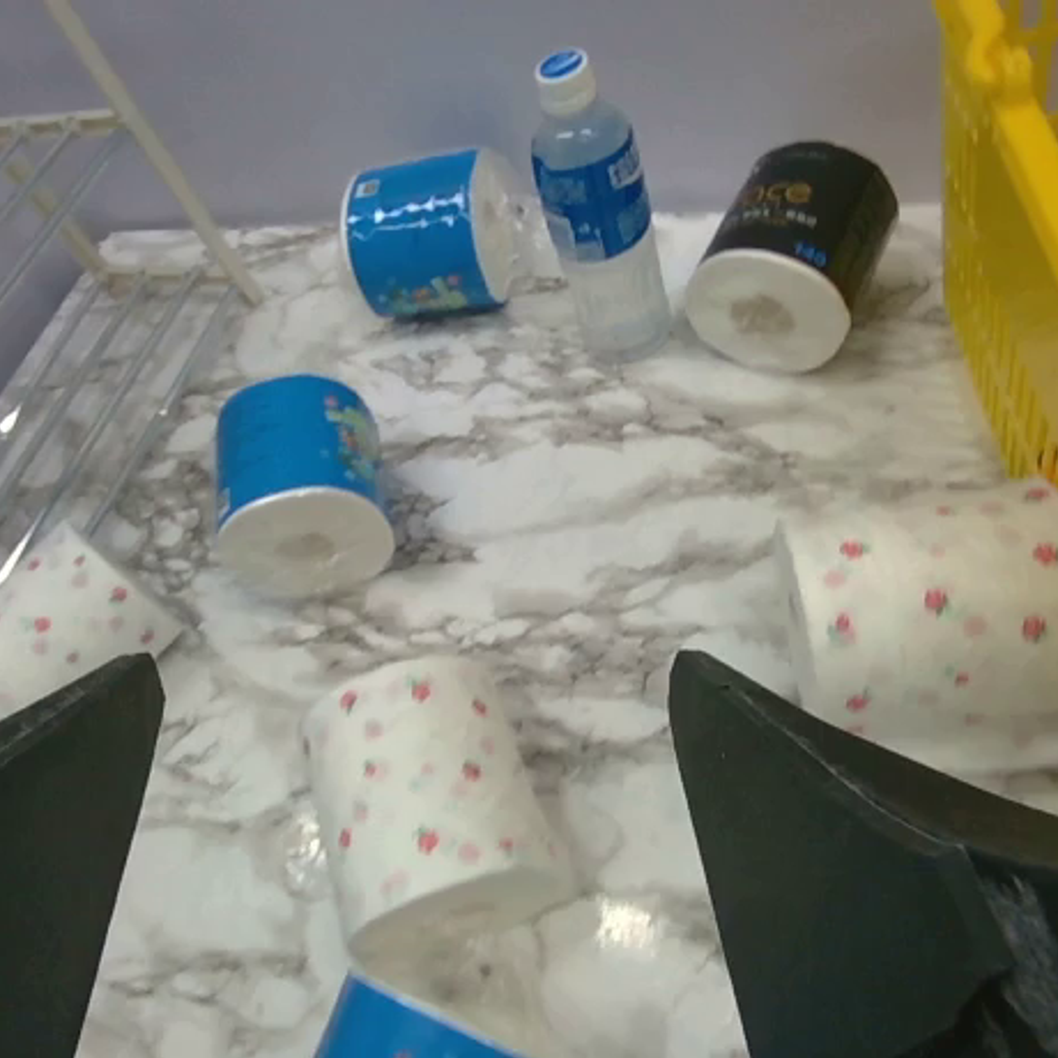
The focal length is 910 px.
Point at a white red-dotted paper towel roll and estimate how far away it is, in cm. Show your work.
Position in the image: (442, 849)
Edge pixels: (391, 665), (466, 933)
Size in the image = √((466 − 391)² + (933 − 665)²) = 278 px
Physical size ≈ 13.2 cm
Depth = focal length × physical size / size in the image = 910 × 13.2 / 278 = 43.2 cm
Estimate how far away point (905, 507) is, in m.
0.41
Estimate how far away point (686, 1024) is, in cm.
41.9
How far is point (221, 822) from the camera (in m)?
0.55
